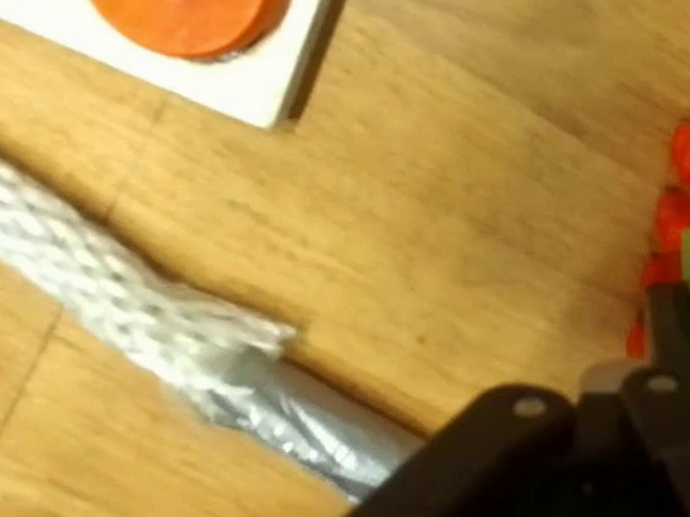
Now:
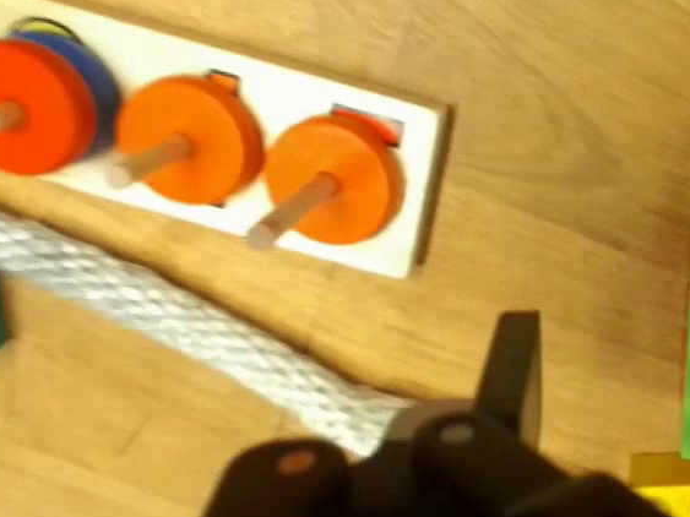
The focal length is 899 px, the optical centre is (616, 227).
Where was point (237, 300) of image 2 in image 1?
[7, 136]
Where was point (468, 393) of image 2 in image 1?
[334, 312]
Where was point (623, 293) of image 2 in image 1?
[571, 198]
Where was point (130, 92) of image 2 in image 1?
out of view
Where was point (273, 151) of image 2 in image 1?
out of view
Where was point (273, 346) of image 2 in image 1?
[53, 205]
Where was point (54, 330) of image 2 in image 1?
out of view
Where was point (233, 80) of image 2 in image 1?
out of view
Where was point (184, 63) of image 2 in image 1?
out of view
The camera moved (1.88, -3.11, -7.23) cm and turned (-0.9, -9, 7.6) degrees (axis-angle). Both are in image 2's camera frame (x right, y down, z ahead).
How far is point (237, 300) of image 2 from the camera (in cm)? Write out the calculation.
Match in image 1: (7, 136)
Lens distortion: small
Corrected for the turn = (7, 136) rotated by (0.9, 9, -7.6) degrees = (187, 196)
Parallax in y = 196 - 300 = -104 px
Pixels from centre = 196 - 227 = -31 px
Depth = (focal length * move down - pixels from centre * move ahead) / parallax = (899 * (-3.11) - (-31) * (-7.23)) / (-104) = (-2795.89 - 224.13) / (-104) = -3020.02 / (-104) = 29.0 cm
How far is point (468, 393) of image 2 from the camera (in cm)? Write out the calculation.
Match in image 1: (334, 312)
Lens distortion: small
Corrected for the turn = (334, 312) rotated by (0.9, 9, -7.6) degrees = (495, 321)
Parallax in y = 321 - 393 = -72 px
Pixels from centre = 321 - 227 = 94 px
Depth = (focal length * move down - pixels from centre * move ahead) / parallax = (899 * (-3.11) - 94 * (-7.23)) / (-72) = (-2795.89 - (-679.62)) / (-72) = -2116.27 / (-72) = 29.4 cm
